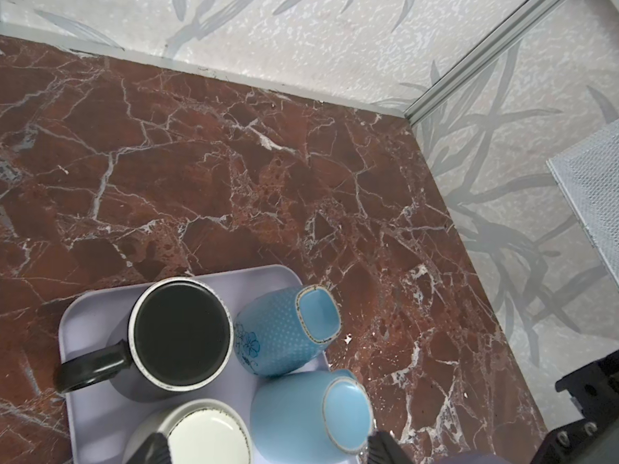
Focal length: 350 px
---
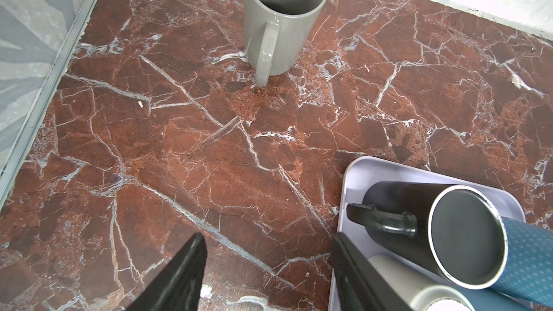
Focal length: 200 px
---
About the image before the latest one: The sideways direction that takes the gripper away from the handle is right.
